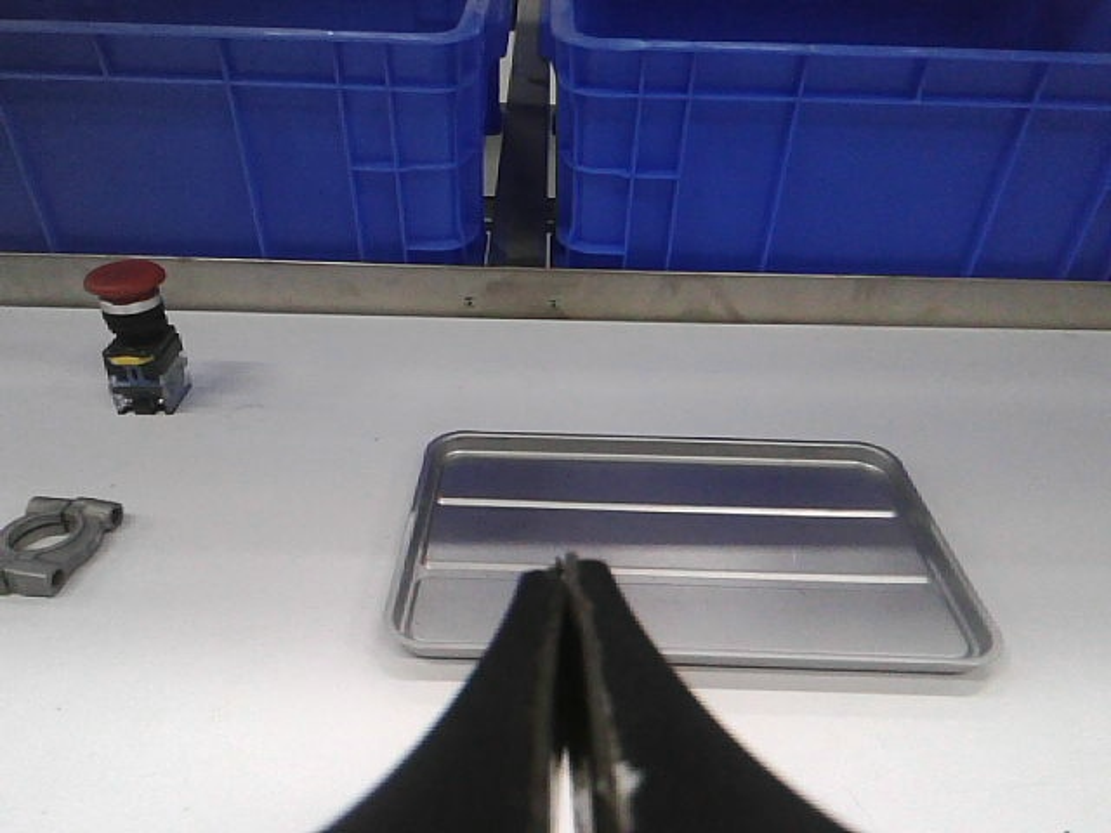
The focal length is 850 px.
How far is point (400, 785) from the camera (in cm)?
6.8
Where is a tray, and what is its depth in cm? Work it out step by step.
Pixel: (695, 616)
Edges: (405, 543), (959, 560)
Size in the image = √((959 − 405)² + (560 − 543)²) = 554 px
Actual size ≈ 23.7 cm
Depth = focal length × actual size ÷ size in the image = 850 × 23.7 ÷ 554 = 36.4 cm
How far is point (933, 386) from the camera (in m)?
0.516
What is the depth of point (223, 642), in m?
0.330
